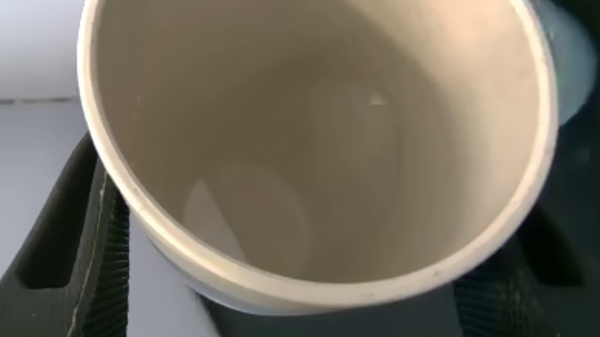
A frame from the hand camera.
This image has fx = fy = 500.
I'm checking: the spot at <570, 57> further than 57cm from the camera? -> No
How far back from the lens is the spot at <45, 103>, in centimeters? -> About 49.1cm
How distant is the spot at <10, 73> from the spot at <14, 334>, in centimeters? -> About 44.7cm
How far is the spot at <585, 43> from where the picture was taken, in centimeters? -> About 24.9cm
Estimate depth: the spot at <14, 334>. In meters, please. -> About 0.066m
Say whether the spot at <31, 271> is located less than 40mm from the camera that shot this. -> No
